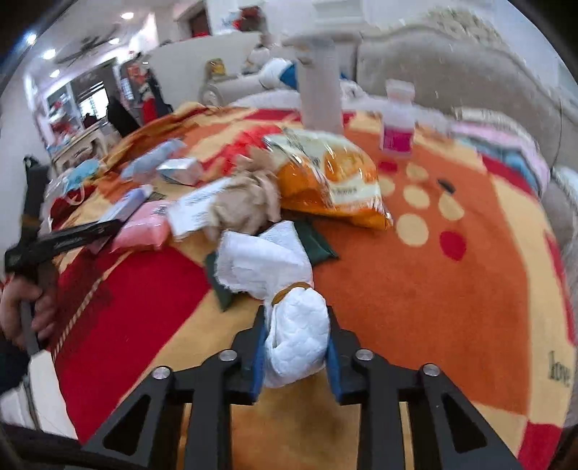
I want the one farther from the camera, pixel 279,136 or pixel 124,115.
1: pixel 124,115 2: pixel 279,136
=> 1
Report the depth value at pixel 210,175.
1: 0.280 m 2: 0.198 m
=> 1
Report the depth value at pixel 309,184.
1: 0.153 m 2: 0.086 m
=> 1
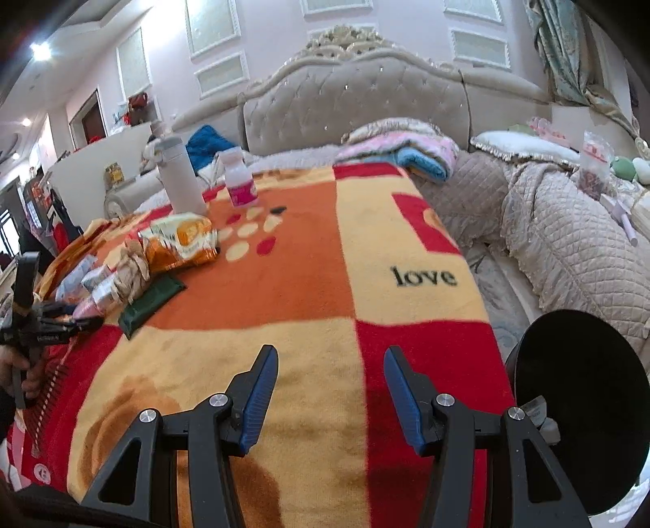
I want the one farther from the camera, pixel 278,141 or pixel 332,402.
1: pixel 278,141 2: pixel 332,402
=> 1
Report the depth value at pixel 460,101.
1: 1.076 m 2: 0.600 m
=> 1
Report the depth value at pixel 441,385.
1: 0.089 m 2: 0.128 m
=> 2
